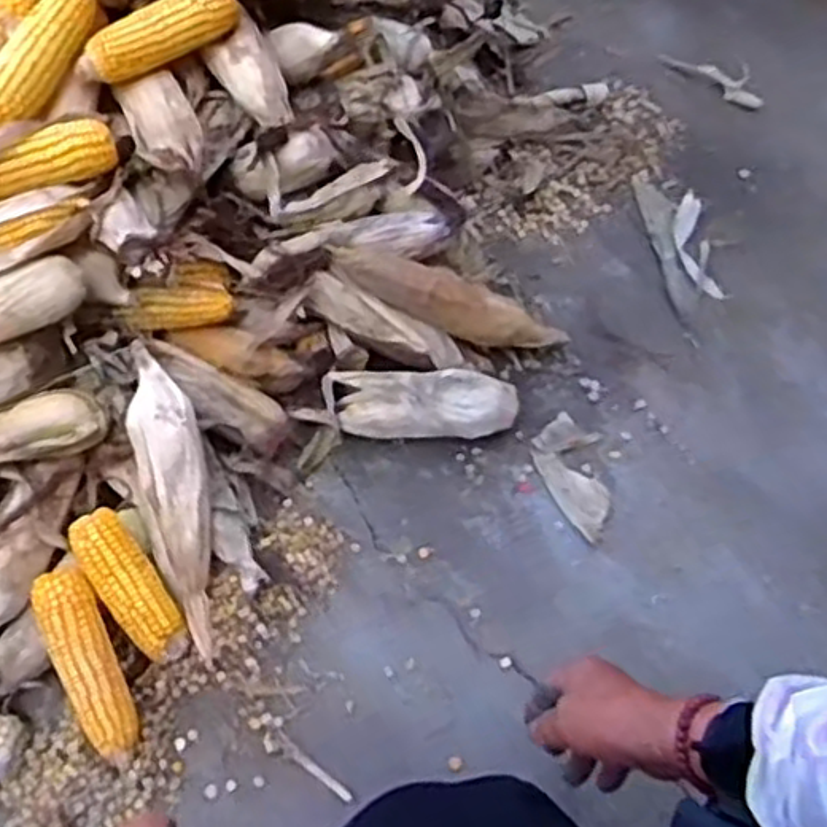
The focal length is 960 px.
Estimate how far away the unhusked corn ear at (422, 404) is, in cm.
94.5
